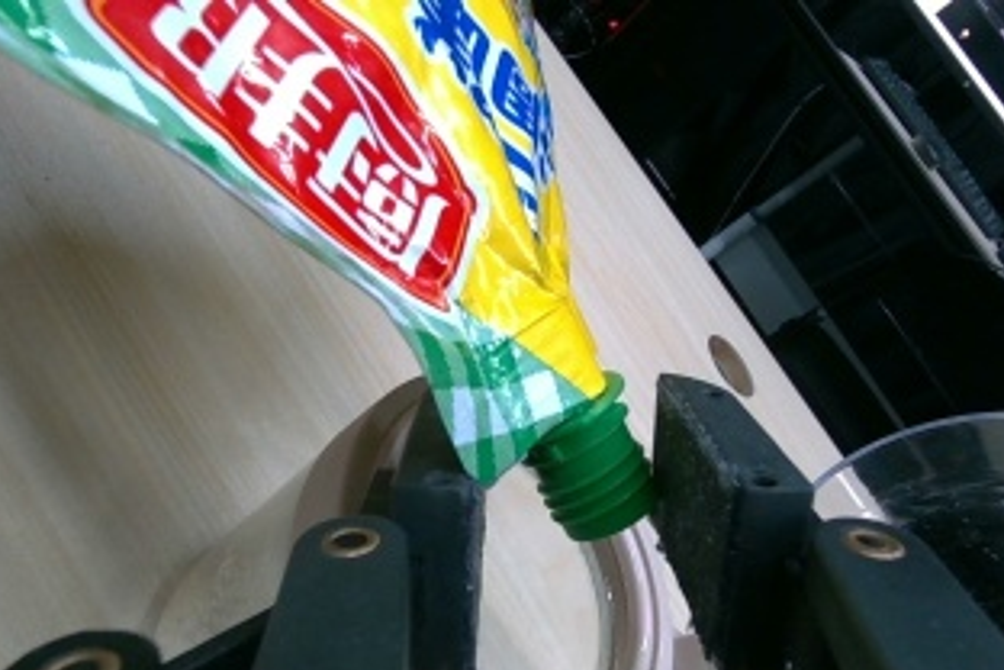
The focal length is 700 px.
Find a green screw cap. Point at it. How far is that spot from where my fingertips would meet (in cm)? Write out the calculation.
Where the fingertips would meet: pixel (565, 426), depth ~ 11.2 cm
Green screw cap: pixel (590, 462), depth ~ 9.1 cm
Ahead = object depth - fingertip depth = 9.1 - 11.2 = -2.1 cm
Right of the fingertips ~ 0.2 cm
Down from the fingertips ~ 0.3 cm
Straight-line distance = sqrt(ahead**2 + right**2 + down**2) = sqrt((-2.1)**2 + 0.2**2 + 0.3**2) = 2.1 cm
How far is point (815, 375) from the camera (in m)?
1.247
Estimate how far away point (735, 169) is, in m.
1.846
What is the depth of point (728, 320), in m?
0.525
